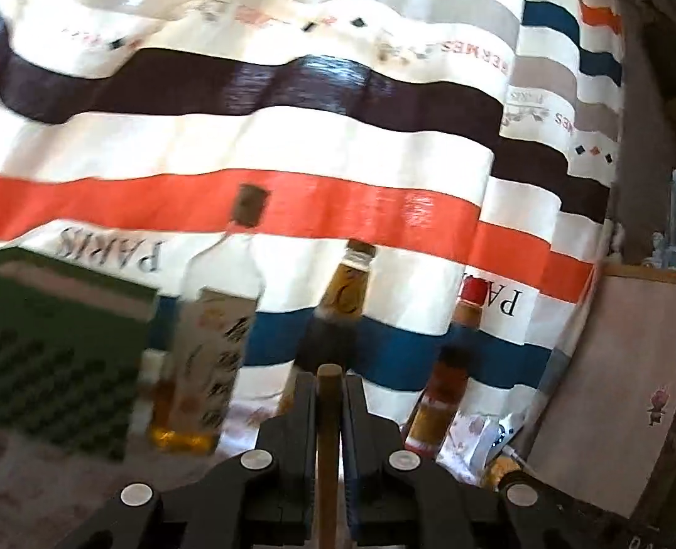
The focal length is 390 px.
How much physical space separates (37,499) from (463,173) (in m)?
0.53

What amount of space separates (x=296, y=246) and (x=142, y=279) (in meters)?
0.16

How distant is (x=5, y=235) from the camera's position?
0.27 metres

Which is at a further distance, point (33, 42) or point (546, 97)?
point (546, 97)

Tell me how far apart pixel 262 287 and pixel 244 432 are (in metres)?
0.18

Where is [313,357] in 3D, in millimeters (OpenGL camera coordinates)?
(-24, -85, -386)

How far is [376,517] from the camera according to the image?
67 millimetres

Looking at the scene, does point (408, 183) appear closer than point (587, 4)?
Yes

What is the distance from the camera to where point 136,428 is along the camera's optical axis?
311 mm

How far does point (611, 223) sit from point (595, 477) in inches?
14.04

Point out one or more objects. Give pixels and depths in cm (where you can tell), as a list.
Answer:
- pale board (634,387): 37.4 cm
- green box (49,350): 22.5 cm
- striped curtain (213,73): 32.2 cm
- wooden chopstick (327,494)
- cork (249,206): 32.7 cm

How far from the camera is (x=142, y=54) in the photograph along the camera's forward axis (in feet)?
0.86

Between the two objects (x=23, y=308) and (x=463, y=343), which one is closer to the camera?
(x=23, y=308)

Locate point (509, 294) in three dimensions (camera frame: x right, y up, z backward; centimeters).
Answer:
(22.2, -2.4, -46.5)

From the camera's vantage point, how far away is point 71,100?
0.952 feet

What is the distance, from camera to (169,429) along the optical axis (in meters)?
0.31

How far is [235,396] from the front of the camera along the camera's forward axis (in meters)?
0.40

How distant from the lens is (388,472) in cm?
7.6
